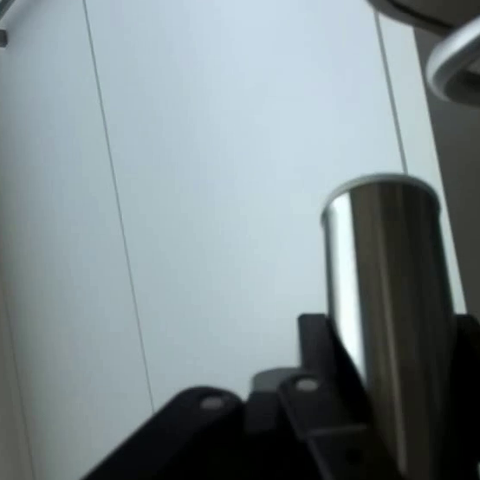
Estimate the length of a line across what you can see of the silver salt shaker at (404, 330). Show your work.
Real size ≈ 2.8 cm
Edges: (338, 341), (455, 323)
Apparent size = √((455 − 338)² + (341 − 323)²) = 118 px
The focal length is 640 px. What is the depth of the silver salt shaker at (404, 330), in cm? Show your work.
Distance from the camera = focal length × real size ÷ apparent size = 640 × 2.8 ÷ 118 = 15.2 cm
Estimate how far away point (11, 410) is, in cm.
80.5
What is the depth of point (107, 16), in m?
0.552
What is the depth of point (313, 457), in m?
0.097
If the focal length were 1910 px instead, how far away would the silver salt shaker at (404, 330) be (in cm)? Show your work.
Distance from the camera = focal length × real size ÷ apparent size = 1910 × 2.8 ÷ 118 = 45.3 cm
